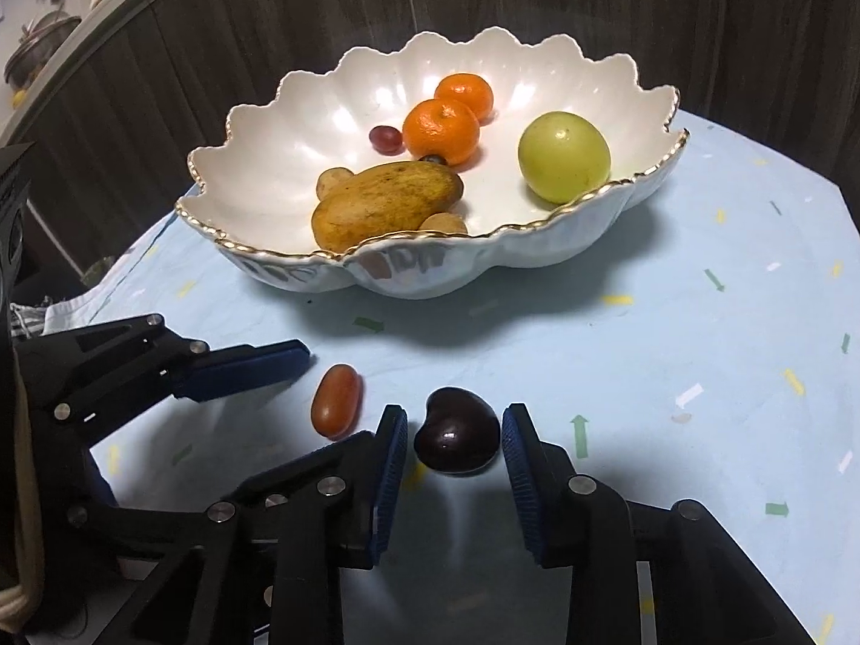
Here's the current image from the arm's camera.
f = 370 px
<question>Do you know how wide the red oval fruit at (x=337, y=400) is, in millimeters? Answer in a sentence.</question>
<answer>The span of the red oval fruit at (x=337, y=400) from edge to edge is 19 millimeters.</answer>
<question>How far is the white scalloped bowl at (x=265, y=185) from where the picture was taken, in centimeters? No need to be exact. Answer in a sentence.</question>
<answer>Seen from the camera, the white scalloped bowl at (x=265, y=185) lies at a depth of 21 centimeters.</answer>
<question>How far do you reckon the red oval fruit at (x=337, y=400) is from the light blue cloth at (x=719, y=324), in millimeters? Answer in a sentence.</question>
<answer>Between the red oval fruit at (x=337, y=400) and the light blue cloth at (x=719, y=324), the distance is 167 millimeters.</answer>
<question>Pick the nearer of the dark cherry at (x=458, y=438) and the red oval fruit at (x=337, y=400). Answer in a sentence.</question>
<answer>Between the dark cherry at (x=458, y=438) and the red oval fruit at (x=337, y=400), the lens is nearest to the dark cherry.</answer>
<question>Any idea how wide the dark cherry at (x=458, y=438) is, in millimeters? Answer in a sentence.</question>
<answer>The width across the dark cherry at (x=458, y=438) works out to 26 millimeters.</answer>
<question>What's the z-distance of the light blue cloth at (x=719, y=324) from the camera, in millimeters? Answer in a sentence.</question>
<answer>The light blue cloth at (x=719, y=324) appears at a camera distance of 139 millimeters.</answer>
